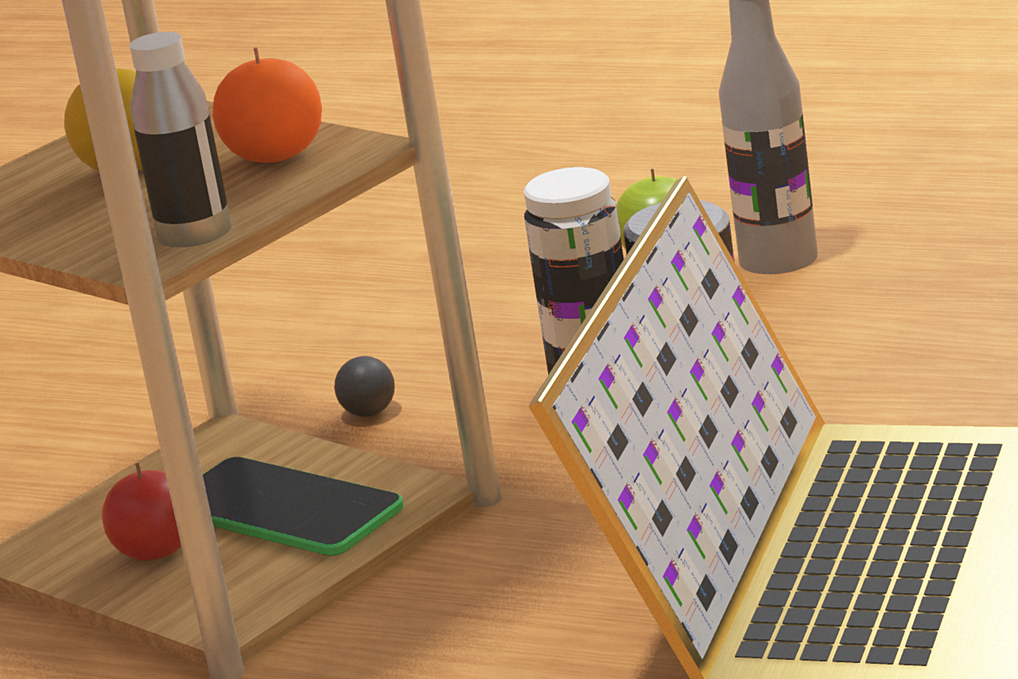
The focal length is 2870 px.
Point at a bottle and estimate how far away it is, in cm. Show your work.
Position in the image: (176, 145)
Edge pixels: (154, 34), (196, 245)
Apparent size = √((196 − 154)² + (245 − 34)²) = 215 px
Real size ≈ 12.6 cm
Depth = focal length × real size / apparent size = 2870 × 12.6 / 215 = 168.2 cm
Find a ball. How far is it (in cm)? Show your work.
Position in the image: (364, 386)
Edge pixels: (334, 386), (394, 386)
Apparent size = 394 − 334 = 60 px
Real size ≈ 4.2 cm
Depth = focal length × real size / apparent size = 2870 × 4.2 / 60 = 200.9 cm
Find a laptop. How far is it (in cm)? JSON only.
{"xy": [775, 487], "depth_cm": 179.6}
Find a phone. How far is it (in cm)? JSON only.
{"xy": [295, 506], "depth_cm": 188.0}
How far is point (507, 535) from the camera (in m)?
1.843
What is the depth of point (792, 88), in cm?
210.1
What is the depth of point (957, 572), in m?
1.696
